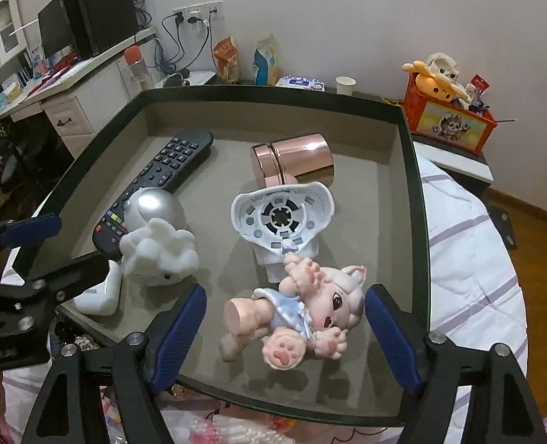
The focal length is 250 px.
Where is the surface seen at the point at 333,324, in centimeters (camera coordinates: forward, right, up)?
(10.5, 2.6, -4.6)

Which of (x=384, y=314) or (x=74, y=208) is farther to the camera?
(x=74, y=208)

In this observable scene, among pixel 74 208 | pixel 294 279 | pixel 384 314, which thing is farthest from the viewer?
pixel 74 208

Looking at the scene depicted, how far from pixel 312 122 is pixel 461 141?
811 mm

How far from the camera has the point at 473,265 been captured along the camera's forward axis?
0.157m

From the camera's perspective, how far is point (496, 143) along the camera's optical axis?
0.821 metres

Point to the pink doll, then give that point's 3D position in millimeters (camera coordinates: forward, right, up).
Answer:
(301, 316), at (98, 11, -39)

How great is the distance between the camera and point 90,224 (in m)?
0.201

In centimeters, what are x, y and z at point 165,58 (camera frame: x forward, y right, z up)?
(97.2, -54.2, 80.0)

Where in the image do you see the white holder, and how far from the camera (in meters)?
[285, 213], 0.148 meters

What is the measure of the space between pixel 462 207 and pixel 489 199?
1371mm

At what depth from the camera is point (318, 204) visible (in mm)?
140

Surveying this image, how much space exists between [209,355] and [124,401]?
104 mm

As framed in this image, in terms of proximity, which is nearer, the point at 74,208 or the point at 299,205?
the point at 299,205

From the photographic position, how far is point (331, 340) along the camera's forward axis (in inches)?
3.77

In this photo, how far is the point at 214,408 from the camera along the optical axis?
0.122 metres

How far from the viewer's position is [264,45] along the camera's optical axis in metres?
0.769

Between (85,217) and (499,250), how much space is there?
391 millimetres

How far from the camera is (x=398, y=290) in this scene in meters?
0.135
